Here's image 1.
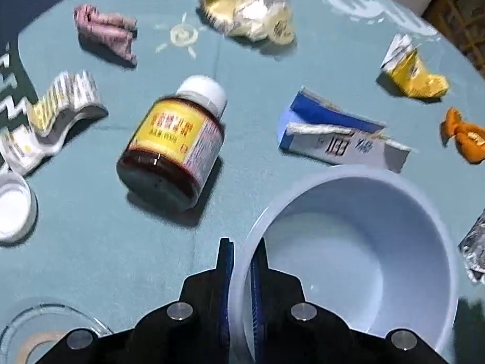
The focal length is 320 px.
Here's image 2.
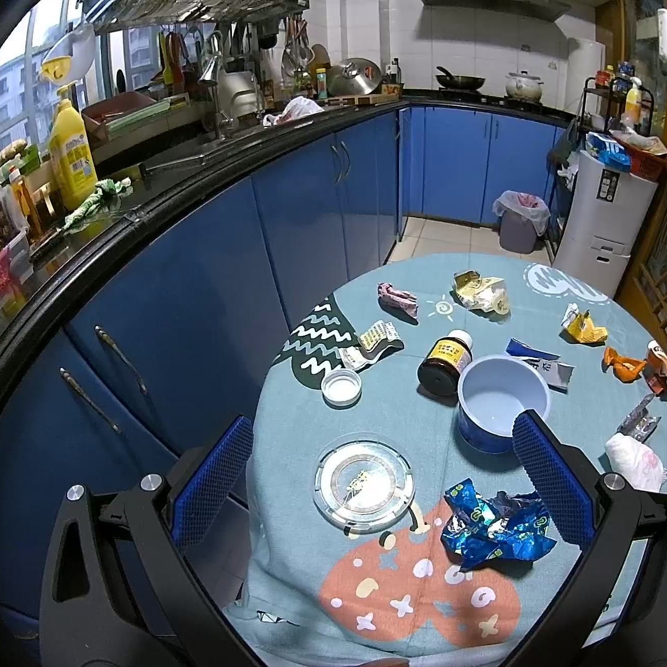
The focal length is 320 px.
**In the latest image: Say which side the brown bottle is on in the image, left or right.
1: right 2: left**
1

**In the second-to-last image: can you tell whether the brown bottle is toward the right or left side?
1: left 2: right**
1

